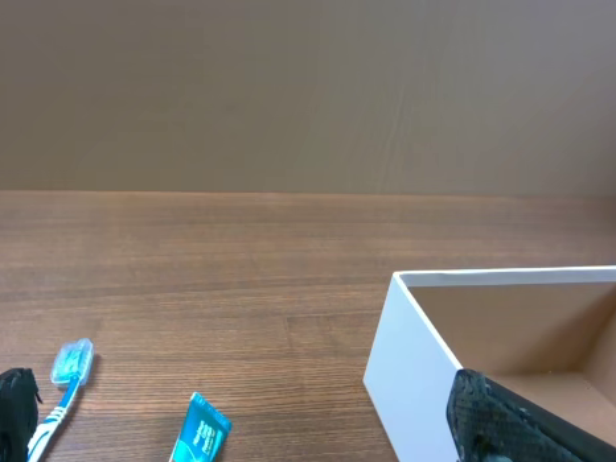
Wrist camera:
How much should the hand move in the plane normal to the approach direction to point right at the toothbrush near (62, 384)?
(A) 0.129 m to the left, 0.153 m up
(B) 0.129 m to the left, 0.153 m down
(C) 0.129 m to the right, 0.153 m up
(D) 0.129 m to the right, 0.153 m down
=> (B) 0.129 m to the left, 0.153 m down
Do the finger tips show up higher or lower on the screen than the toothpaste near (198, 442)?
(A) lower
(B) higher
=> (B) higher
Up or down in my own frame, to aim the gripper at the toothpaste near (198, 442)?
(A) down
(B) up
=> (A) down
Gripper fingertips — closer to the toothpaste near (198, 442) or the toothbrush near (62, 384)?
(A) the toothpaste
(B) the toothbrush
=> (A) the toothpaste
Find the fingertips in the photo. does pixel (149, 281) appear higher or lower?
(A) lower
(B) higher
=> (B) higher
